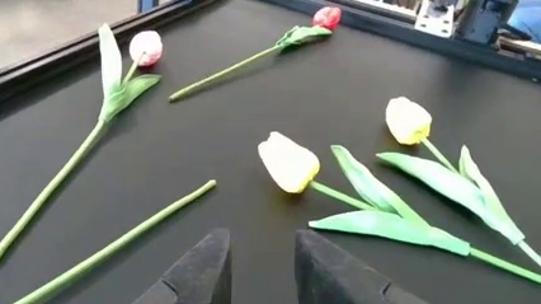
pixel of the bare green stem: (106, 252)
